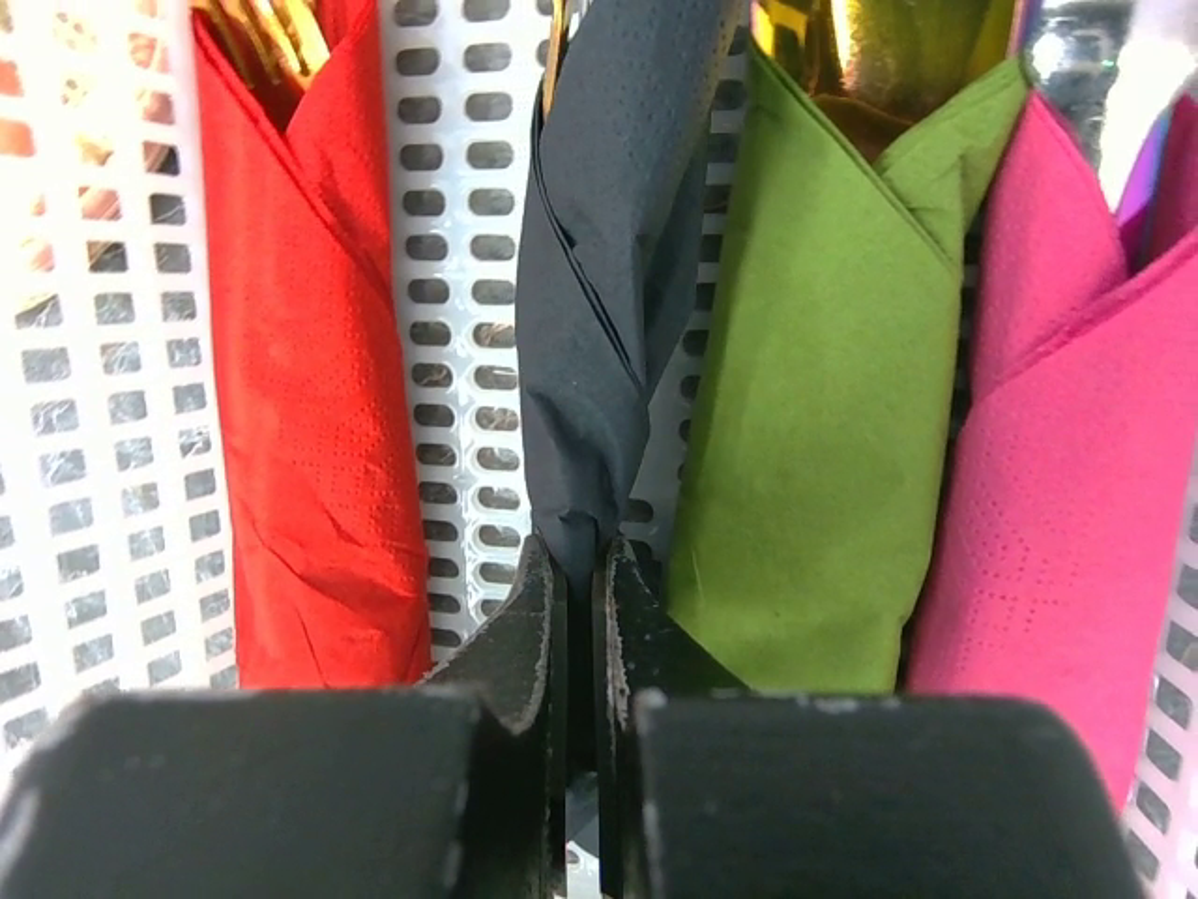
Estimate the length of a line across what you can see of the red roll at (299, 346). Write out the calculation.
True size ≈ 3.9 cm
Edge pixels: (216, 353), (397, 339)
Size in pixels = √((397 − 216)² + (353 − 339)²) = 182 px
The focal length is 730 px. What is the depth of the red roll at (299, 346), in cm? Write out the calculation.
Depth = focal length × true size ÷ size in pixels = 730 × 3.9 ÷ 182 = 15.6 cm
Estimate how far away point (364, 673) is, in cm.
16.5
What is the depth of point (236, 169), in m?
0.146
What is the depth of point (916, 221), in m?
0.111
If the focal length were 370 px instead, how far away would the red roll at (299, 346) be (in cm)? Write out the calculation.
Depth = focal length × true size ÷ size in pixels = 370 × 3.9 ÷ 182 = 7.9 cm
